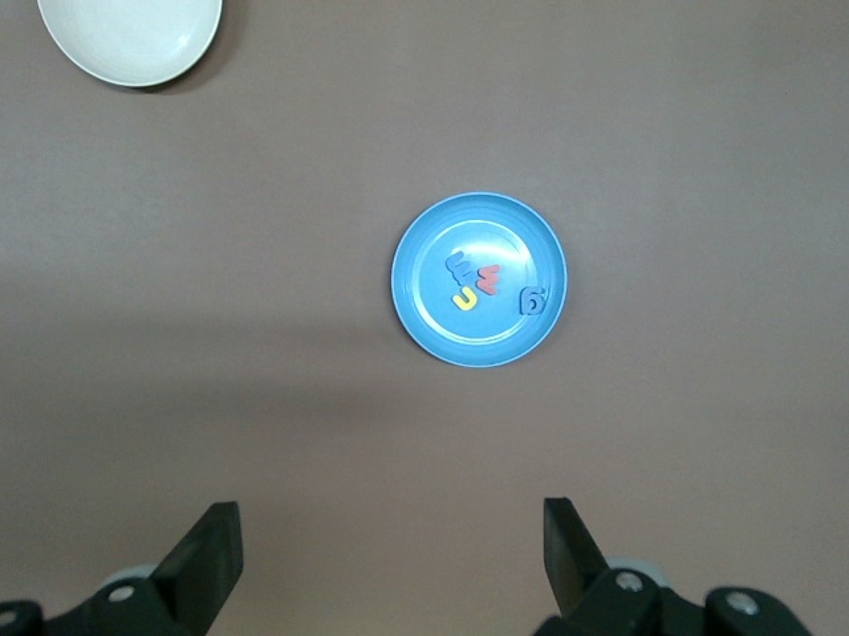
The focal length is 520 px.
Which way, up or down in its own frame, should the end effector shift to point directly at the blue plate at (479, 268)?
Go up.
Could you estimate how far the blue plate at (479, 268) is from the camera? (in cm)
Estimated at 59.1 cm.
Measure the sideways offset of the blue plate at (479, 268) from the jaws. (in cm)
7.5 cm right or so.
